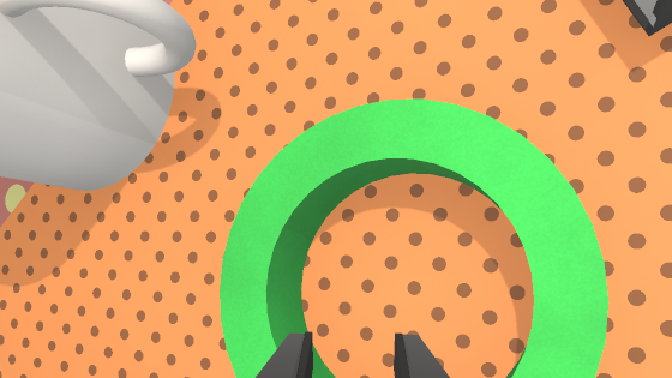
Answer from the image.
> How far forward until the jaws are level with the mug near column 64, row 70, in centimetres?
6.9
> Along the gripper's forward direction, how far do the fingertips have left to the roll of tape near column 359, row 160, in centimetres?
5.0
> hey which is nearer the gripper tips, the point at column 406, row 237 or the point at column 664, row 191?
point at column 406, row 237
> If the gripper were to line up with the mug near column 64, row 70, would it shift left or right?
left
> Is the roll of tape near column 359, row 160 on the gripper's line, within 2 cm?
No.
